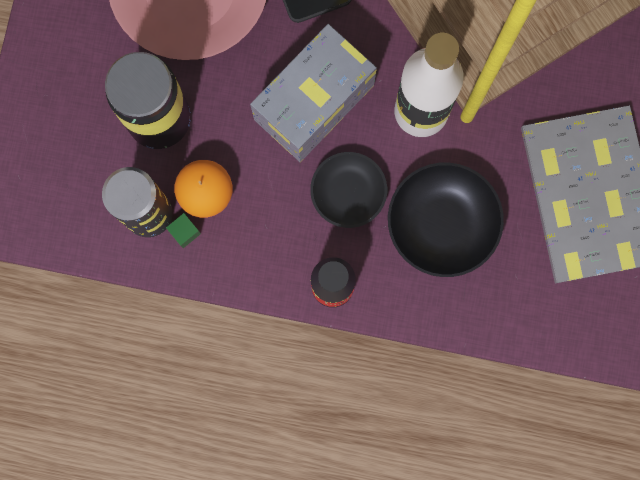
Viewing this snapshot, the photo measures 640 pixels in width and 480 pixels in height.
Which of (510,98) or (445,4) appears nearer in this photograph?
(445,4)

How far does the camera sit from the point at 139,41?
4.161 feet

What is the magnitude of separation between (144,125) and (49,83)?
7.39 inches

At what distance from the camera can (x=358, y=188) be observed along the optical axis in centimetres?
126.4

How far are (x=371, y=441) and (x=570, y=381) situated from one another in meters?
0.37

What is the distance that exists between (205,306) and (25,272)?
1.091ft

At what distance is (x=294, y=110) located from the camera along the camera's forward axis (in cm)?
120.4

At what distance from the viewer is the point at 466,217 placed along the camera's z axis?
1259 mm

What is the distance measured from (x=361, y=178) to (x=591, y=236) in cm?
25.6

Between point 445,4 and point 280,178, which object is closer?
point 445,4

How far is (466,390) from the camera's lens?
2067 mm

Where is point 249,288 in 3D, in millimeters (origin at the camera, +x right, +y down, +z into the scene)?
(-76, 52, 1254)

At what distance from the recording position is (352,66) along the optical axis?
121.0 cm

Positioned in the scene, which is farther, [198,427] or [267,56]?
[198,427]

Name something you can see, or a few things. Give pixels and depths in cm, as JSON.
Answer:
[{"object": "bottle", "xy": [333, 282], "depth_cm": 114.5}, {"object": "bowl", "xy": [445, 219], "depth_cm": 125.9}]

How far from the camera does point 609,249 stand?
124.7 cm

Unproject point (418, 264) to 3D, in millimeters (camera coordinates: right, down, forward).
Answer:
(105, 26, 1233)

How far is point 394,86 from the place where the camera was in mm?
1283
